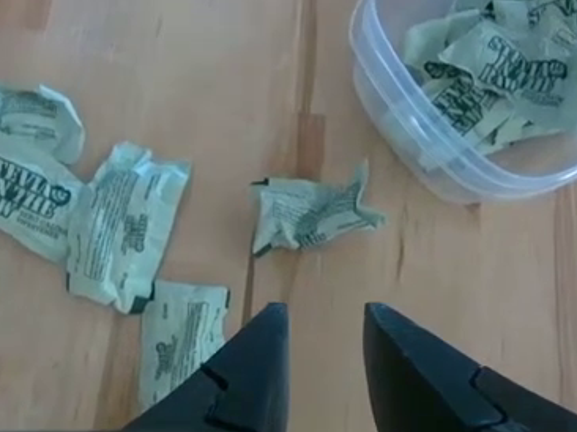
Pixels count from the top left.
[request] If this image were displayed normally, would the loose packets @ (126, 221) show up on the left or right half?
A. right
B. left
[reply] B
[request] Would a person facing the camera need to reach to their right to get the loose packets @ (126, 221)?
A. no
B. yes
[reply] B
